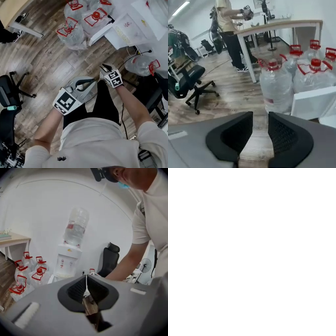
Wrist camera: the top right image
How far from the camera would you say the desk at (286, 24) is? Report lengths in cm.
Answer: 60.1
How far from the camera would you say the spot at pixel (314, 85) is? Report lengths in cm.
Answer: 37.9
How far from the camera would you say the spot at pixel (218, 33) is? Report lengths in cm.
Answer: 104.9
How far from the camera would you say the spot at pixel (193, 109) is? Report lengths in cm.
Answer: 110.4
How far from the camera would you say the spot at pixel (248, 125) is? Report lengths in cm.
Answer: 9.9
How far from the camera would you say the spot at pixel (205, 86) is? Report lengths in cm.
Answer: 129.6
